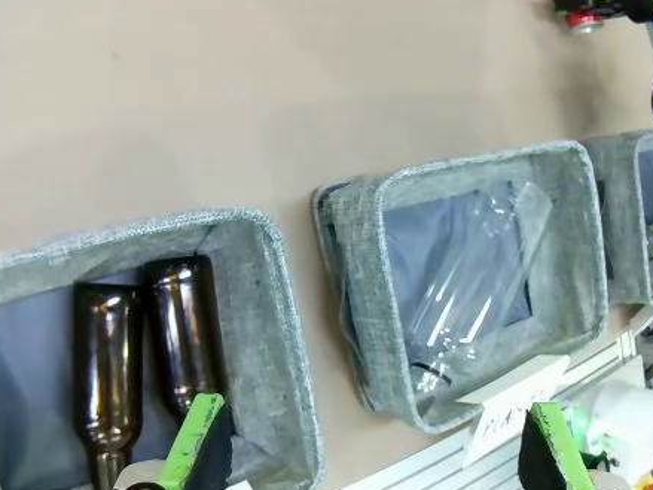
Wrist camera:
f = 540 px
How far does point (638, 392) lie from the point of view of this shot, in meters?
0.808
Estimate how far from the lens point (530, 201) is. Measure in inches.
23.1
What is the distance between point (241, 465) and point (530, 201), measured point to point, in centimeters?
41.8
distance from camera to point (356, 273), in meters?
0.438
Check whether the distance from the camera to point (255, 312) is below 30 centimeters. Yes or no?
no
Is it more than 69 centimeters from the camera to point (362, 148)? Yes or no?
no
